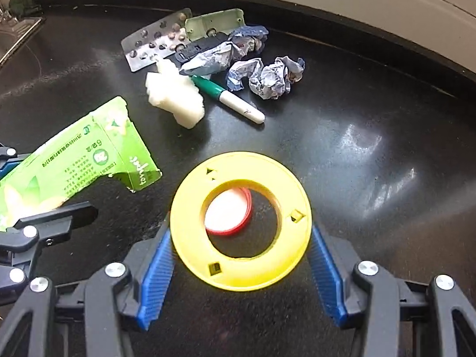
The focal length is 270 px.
What does the yellow tape spool located at [258, 172] measure across, in mm? Digits only.
=> 59
Which is at a greater distance from the camera, the yellow tape spool located at [258, 172] or the green carton located at [102, 145]?
=> green carton
How far do you reckon the yellow tape spool located at [258, 172] is from the green carton located at [102, 145], in mm? Digits only.
=> 97
